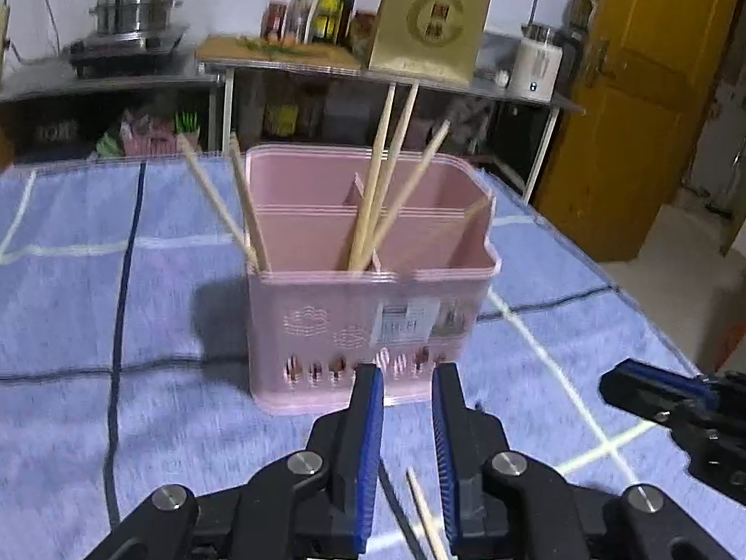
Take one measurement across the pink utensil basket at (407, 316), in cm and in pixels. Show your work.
True size ~ 13.7 cm
Edges: (247, 280), (492, 276)
Apparent size = sqrt((492 - 247)**2 + (280 - 276)**2) = 245 px
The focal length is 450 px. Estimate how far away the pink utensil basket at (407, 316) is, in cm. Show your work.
Distance from the camera = focal length * true size / apparent size = 450 * 13.7 / 245 = 25.2 cm
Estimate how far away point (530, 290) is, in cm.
44.2
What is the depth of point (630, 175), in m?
1.76
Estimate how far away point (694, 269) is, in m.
2.26
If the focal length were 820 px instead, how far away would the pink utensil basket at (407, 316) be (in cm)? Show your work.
Distance from the camera = focal length * true size / apparent size = 820 * 13.7 / 245 = 45.9 cm
